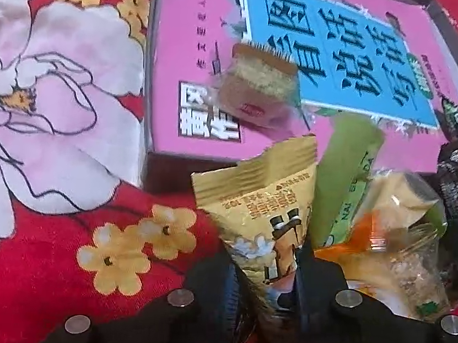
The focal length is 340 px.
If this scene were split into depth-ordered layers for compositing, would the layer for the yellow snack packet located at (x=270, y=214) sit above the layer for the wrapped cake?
Yes
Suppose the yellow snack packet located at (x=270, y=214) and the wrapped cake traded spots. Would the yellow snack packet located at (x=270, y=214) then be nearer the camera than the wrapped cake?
No
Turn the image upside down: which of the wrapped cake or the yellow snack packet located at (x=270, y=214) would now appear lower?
The wrapped cake
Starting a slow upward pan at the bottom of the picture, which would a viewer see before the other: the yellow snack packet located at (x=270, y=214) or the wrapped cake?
The yellow snack packet
